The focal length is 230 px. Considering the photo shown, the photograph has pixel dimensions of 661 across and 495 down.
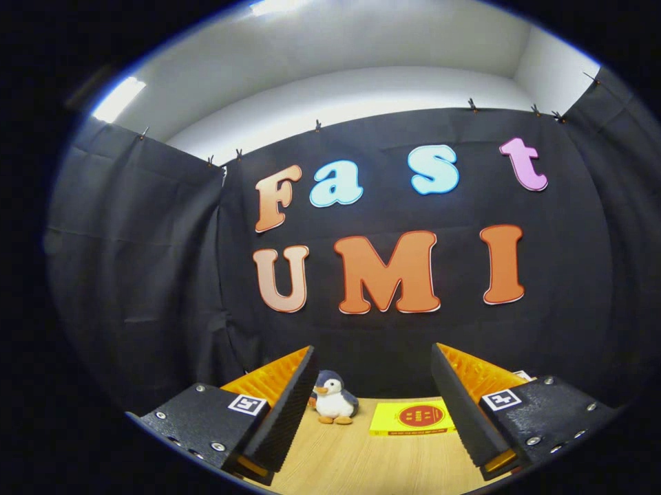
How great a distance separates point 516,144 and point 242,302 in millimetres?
1543

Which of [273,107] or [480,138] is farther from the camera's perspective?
[273,107]

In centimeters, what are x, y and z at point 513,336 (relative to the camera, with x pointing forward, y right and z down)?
(54.2, 62.8, 36.4)

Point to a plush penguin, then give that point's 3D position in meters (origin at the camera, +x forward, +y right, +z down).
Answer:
(334, 399), at (0.516, -0.014, 0.504)

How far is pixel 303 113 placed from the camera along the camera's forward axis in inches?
45.83

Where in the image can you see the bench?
(364,460)

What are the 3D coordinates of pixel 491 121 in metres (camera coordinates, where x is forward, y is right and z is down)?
(0.676, 0.686, -0.689)

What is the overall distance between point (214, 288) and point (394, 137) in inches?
47.88

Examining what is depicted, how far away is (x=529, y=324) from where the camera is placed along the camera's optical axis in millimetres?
522

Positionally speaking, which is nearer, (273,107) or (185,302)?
(185,302)

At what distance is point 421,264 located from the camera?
731mm

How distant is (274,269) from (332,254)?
0.975 feet

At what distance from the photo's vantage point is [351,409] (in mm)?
503

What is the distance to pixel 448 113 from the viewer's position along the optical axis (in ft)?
2.526

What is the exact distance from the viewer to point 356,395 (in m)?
0.740

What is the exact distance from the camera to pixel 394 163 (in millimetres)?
835

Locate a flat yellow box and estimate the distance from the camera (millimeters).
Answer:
(412,419), 413 millimeters

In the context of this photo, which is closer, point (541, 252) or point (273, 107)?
point (541, 252)

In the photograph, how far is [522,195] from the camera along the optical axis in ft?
1.965

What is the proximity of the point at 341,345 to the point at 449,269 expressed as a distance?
1.727 ft
